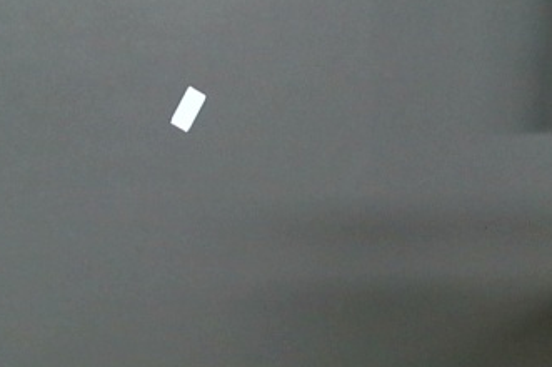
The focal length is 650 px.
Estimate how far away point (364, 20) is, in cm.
56.2
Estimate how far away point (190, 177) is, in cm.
58.7
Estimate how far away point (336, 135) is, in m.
0.581
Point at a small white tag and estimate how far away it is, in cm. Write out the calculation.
Pixel: (189, 109)
Edges: (178, 129), (197, 90)
Apparent size = √((197 - 178)² + (129 - 90)²) = 43 px
Physical size ≈ 3.9 cm
Depth = focal length × physical size / apparent size = 650 × 3.9 / 43 = 59.0 cm
